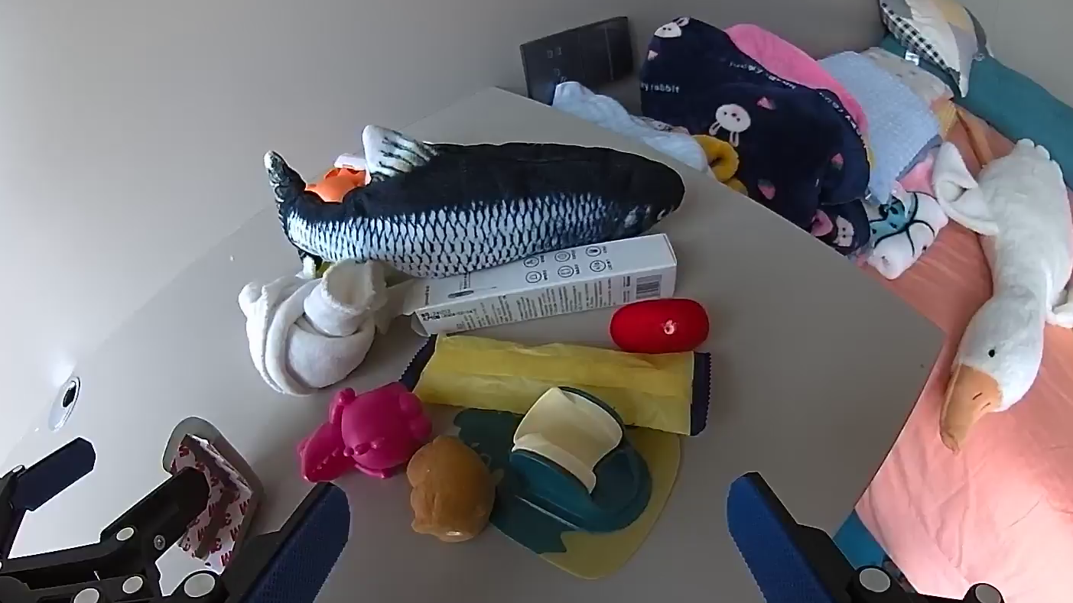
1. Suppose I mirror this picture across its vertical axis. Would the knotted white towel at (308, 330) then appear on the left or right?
right
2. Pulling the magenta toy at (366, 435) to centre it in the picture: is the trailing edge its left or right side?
left
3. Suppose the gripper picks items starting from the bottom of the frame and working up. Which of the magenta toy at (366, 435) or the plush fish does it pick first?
the magenta toy
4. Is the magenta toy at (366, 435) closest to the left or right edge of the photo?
left
